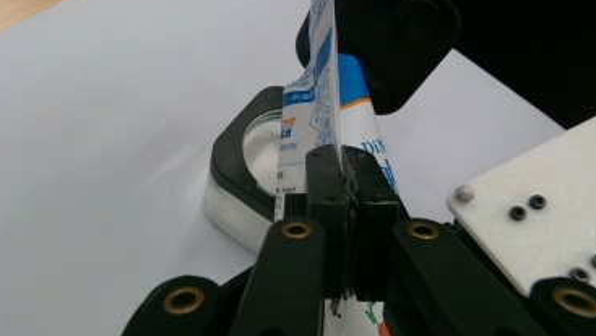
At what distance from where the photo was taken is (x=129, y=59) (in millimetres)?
286

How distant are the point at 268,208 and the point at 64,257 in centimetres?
13.5

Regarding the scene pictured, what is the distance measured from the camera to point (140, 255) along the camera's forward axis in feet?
0.735

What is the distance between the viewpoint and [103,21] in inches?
11.58

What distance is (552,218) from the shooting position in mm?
100

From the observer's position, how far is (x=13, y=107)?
0.793 ft

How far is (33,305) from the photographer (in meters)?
0.197

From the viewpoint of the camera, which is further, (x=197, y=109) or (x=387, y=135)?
(x=387, y=135)

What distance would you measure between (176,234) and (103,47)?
0.166 metres

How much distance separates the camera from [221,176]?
7.03 inches

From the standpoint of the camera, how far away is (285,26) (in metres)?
0.356

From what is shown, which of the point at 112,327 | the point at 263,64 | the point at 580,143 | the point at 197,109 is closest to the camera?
the point at 580,143

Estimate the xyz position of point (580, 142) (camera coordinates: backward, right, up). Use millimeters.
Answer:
(-109, 89, 8)

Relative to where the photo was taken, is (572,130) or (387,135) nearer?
(572,130)

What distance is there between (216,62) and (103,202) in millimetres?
150

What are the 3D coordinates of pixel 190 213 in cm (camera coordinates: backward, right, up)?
(-24.6, -7.4, -3.2)

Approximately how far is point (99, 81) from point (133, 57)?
0.116 feet
